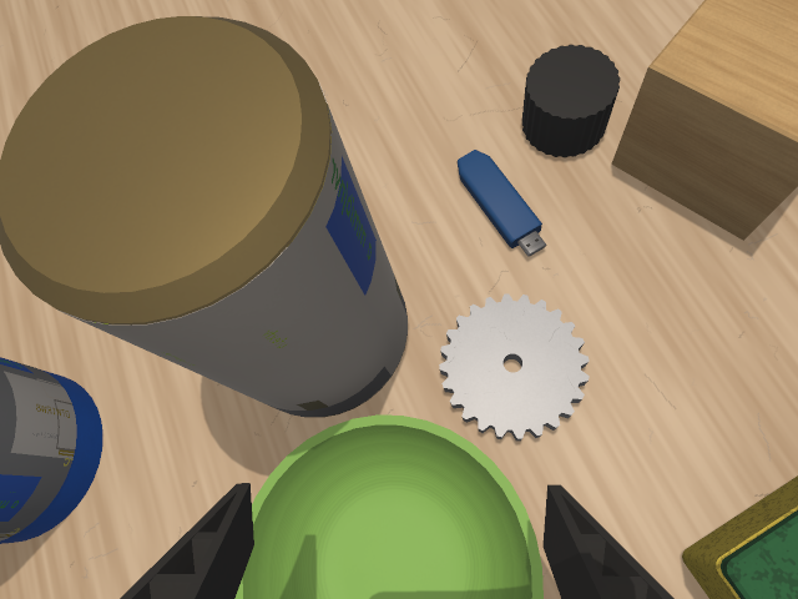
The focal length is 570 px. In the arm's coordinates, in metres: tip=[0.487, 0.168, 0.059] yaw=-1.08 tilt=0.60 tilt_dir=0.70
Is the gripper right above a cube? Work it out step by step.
Cube: at (721, 114)
Spot straight below the gripper: (427, 510)
Offset right in the image ≈ 0.093 m
Offset up in the image ≈ 0.112 m
Image right, in the arm's axes = (cos(yaw), sin(yaw)) = (cos(-1.08), sin(-1.08)) = (0.471, -0.882)
Image up, in the arm's axes = (-sin(yaw), cos(yaw)) = (0.882, 0.471)
Move = offset right × image right + offset up × image up = 0.093 × (0.471, -0.882) + 0.112 × (0.882, 0.471) = (0.143, -0.029) m
Target = tip + move = (0.487, 0.168) + (0.143, -0.029) = (0.630, 0.139) m
Distance to move = √(0.143² + (-0.029)²) = 0.146 m
Lined up (within 0.02 m)? 0.146 ≥ 0.02, so no
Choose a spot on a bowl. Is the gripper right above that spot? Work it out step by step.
Bowl: at (390, 519)
Spot straight below the gripper: (427, 510)
Offset right in the image ≈ -0.012 m
Offset up in the image ≈ -0.003 m
Image right, in the arm's axes = (cos(yaw), sin(yaw)) = (cos(-1.08), sin(-1.08)) = (0.471, -0.882)
Image up, in the arm's axes = (-sin(yaw), cos(yaw)) = (0.882, 0.471)
Move = offset right × image right + offset up × image up = -0.012 × (0.471, -0.882) + (-0.003) × (0.882, 0.471) = (-0.008, 0.009) m
Target = tip + move = (0.487, 0.168) + (-0.008, 0.009) = (0.479, 0.177) m
Distance to move = √((-0.008)² + 0.009²) = 0.012 m
Lined up (within 0.02 m)? 0.012 < 0.02, so yes
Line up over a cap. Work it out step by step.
Cap: at (569, 100)
Spot straight below the gripper: (427, 510)
Offset right in the image ≈ 0.055 m
Offset up in the image ≈ 0.141 m
Image right, in the arm's axes = (cos(yaw), sin(yaw)) = (cos(-1.08), sin(-1.08)) = (0.471, -0.882)
Image up, in the arm's axes = (-sin(yaw), cos(yaw)) = (0.882, 0.471)
Move = offset right × image right + offset up × image up = 0.055 × (0.471, -0.882) + 0.141 × (0.882, 0.471) = (0.150, 0.018) m
Target = tip + move = (0.487, 0.168) + (0.150, 0.018) = (0.637, 0.186) m
Distance to move = √(0.150² + 0.018²) = 0.151 m
Lined up before moving (within 0.02 m)? 0.151 ≥ 0.02, so no
